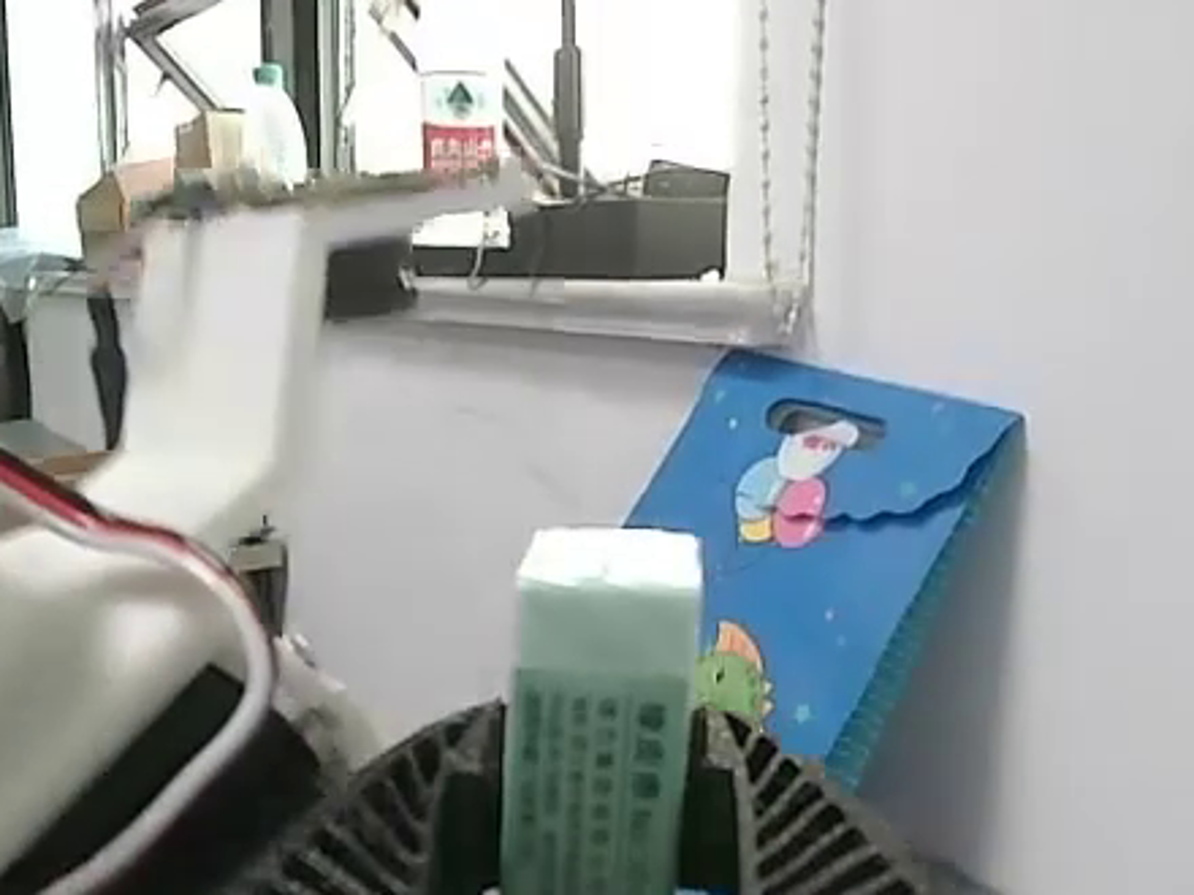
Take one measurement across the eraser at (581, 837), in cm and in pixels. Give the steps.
Real size ≈ 1.6 cm
Endpoints: (504, 831), (680, 845)
Apparent size = √((680 - 504)² + (845 - 831)²) = 177 px
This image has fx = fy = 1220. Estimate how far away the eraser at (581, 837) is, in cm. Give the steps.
Distance from the camera = focal length × real size / apparent size = 1220 × 1.6 / 177 = 11.0 cm
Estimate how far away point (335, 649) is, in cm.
107.2
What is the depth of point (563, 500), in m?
0.791
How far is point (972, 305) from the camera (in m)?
0.542
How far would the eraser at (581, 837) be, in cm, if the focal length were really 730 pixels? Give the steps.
Distance from the camera = focal length × real size / apparent size = 730 × 1.6 / 177 = 6.6 cm
